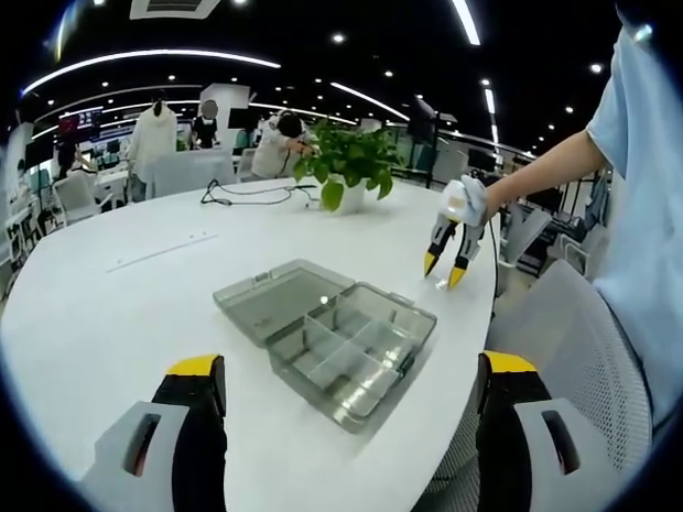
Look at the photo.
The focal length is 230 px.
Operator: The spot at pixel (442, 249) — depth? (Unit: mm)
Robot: 413
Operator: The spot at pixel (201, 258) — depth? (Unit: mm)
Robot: 401
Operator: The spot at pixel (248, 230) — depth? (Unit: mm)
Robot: 549
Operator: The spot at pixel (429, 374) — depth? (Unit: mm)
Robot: 231
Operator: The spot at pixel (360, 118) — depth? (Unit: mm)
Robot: 4956
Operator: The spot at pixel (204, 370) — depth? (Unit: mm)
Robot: 80
